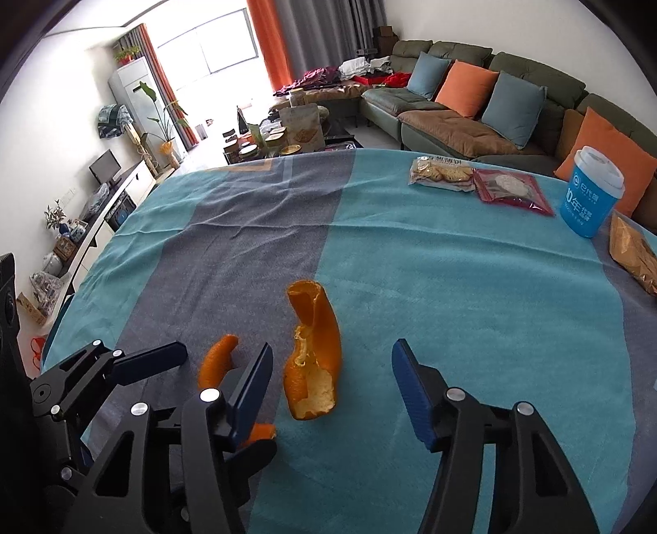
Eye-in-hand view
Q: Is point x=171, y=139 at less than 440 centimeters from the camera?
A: yes
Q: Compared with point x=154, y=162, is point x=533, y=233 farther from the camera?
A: no
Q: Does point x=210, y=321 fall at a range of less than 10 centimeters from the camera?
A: no
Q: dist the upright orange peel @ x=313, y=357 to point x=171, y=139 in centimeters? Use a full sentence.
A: Going straight from the upright orange peel @ x=313, y=357 to point x=171, y=139 covers 361.5 centimeters.
